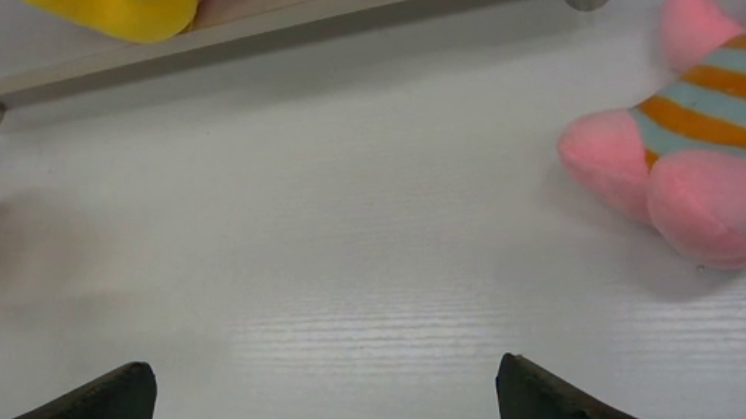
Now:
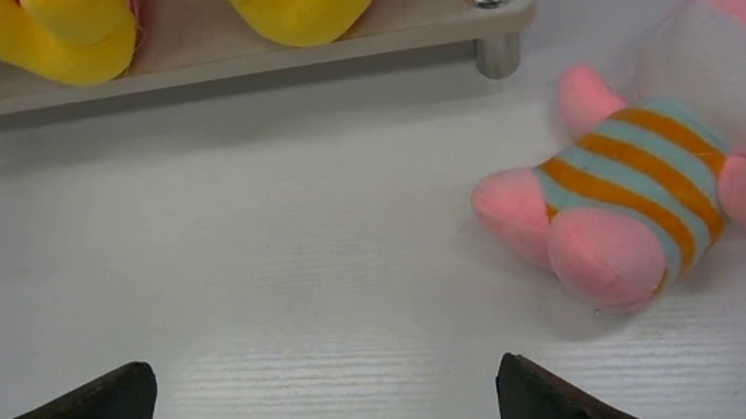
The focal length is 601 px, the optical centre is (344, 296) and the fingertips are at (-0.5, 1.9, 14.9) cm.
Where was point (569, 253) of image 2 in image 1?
[672, 203]
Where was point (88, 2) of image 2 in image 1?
out of view
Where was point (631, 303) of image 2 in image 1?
[745, 258]
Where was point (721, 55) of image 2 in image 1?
out of view
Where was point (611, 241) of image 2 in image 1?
[723, 188]
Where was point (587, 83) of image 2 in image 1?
[697, 8]
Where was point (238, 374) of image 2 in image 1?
[310, 335]
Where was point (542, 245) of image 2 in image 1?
[640, 195]
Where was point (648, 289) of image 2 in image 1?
out of view
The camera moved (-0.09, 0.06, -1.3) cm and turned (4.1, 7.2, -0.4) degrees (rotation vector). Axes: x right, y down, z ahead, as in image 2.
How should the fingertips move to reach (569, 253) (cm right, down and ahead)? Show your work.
Same point in image 1: (672, 203)
Lens distortion: small, but there's too little parallax to triangulate reliably
Depth by eye ≈ 22.9 cm
Right of the camera = (x − centre x) × depth / focal length = (569 − 344) × 22.9 / 601 = 8.6 cm
Down from the camera = (y − centre y) × depth / focal length = (253 − 296) × 22.9 / 601 = -1.6 cm
Offset = (right, down, depth) − fingertips = (8.6, -1.6, 22.9) − (-0.5, 1.9, 14.9) = (9.1, -3.5, 8.0) cm
Between the fingers? no
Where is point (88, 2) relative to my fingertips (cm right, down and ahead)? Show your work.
Same point in image 1: out of view, so can't triangulate
Depth by eye ≈ 27.5 cm
Right of the camera ≈ -11.9 cm
Down from the camera ≈ -13.7 cm
Offset = (right, down, depth) − fingertips = (-11.9, -13.7, 27.5) − (-0.5, 1.9, 14.9) = (-11.4, -15.6, 12.6) cm
Between the fingers? no
